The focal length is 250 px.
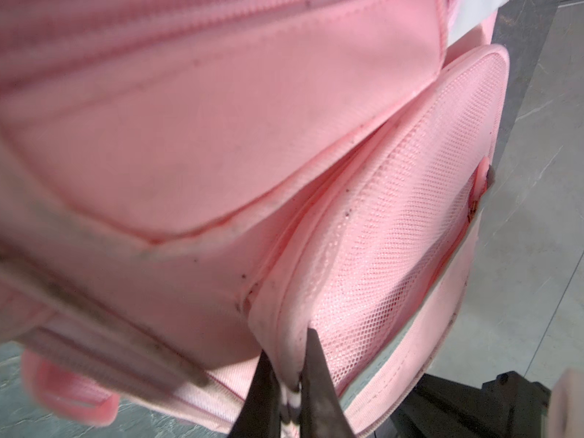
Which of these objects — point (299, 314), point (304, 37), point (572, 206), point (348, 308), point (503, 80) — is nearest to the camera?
point (304, 37)

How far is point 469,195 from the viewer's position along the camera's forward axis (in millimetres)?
166

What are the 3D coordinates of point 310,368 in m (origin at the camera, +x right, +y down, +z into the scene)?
(0.006, 0.043, 0.078)

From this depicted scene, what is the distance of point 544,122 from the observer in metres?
0.55

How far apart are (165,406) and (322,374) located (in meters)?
0.06

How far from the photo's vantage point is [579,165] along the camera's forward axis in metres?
0.51

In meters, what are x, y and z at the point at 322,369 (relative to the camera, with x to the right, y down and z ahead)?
(0.009, 0.043, 0.077)

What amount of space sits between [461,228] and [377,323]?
10.1 cm

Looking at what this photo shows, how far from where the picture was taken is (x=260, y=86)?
0.05 metres

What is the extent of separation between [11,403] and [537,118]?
2.906 ft

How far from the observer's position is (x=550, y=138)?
0.54 m

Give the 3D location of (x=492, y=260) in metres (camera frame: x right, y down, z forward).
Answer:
(0.510, 0.099, 0.625)

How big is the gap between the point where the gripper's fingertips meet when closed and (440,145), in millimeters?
104

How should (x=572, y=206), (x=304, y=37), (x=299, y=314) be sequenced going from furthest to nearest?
(x=572, y=206) > (x=299, y=314) > (x=304, y=37)

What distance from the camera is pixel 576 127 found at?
1.680 ft

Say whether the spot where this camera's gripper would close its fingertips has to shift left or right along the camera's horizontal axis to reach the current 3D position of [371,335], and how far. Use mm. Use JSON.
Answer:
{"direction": "right", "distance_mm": 39}

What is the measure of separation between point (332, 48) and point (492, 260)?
0.77 meters

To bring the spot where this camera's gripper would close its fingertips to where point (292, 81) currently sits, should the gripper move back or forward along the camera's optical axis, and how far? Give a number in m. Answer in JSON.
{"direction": "back", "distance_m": 0.039}

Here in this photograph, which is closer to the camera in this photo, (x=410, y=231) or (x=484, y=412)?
(x=410, y=231)

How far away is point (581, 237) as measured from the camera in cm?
51.3

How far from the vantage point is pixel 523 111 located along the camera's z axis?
57.5cm

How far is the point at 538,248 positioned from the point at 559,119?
0.888ft

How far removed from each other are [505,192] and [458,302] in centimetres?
59.1

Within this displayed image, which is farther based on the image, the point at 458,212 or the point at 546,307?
the point at 546,307

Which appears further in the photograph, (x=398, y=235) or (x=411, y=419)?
(x=411, y=419)

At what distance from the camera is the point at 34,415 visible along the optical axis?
13.6 centimetres

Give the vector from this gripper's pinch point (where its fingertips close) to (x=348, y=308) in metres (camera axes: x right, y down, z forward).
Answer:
(0.024, -0.012, 0.008)
